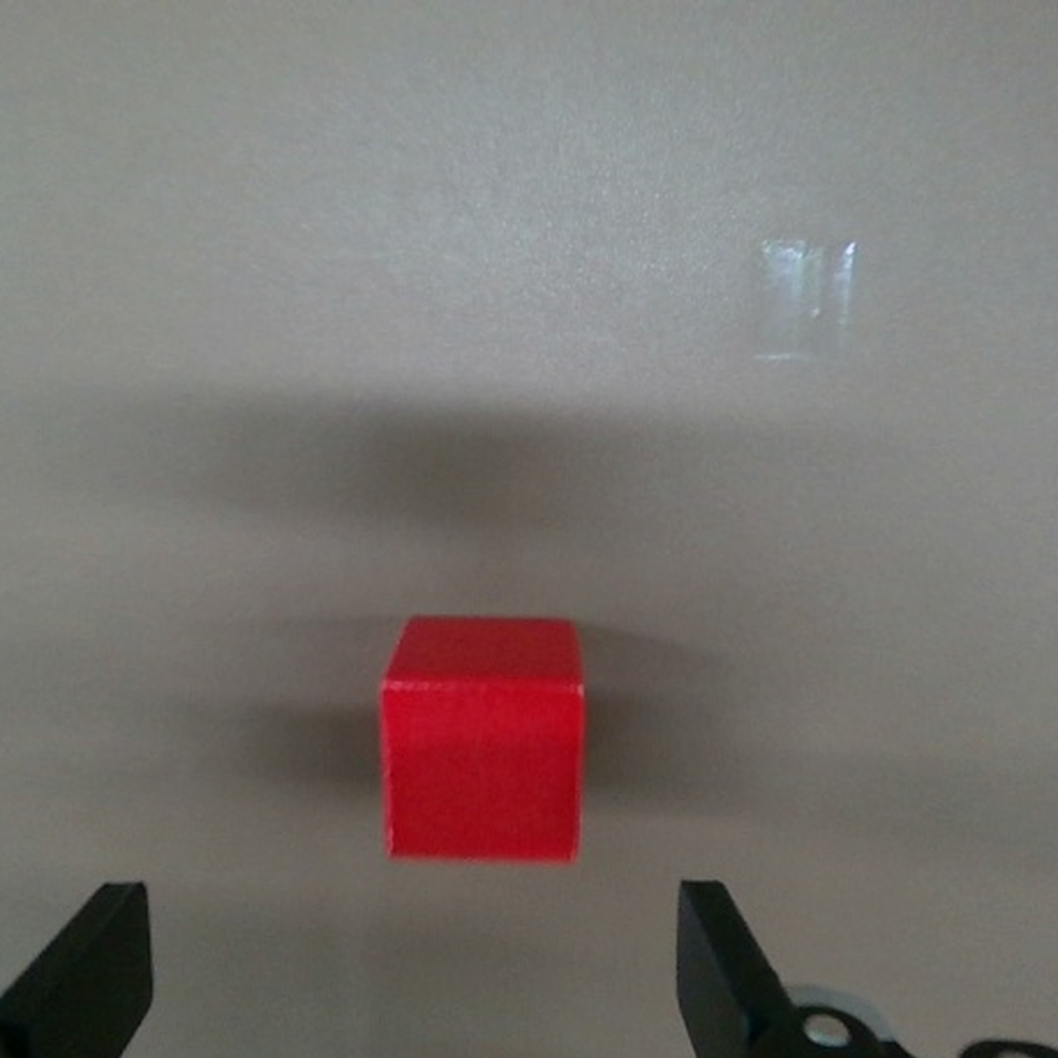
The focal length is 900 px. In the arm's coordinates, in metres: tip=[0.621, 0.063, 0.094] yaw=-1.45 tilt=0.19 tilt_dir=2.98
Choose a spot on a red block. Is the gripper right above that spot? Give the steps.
Red block: pixel (481, 694)
Going straight down, the gripper lands at: (441, 754)
Offset right in the image ≈ 0.010 m
Offset up in the image ≈ 0.017 m
Image right, in the arm's axes = (cos(yaw), sin(yaw)) = (cos(-1.45), sin(-1.45)) = (0.121, -0.993)
Image up, in the arm's axes = (-sin(yaw), cos(yaw)) = (0.993, 0.121)
Move = offset right * image right + offset up * image up = 0.010 * (0.121, -0.993) + 0.017 * (0.993, 0.121) = (0.018, -0.008) m
Target = tip + move = (0.621, 0.063) + (0.018, -0.008) = (0.639, 0.055) m
Length of the move = sqrt(0.018^2 + (-0.008)^2) = 0.01970 m
Lined up (within 0.02 m)? 0.01970 < 0.02, so yes
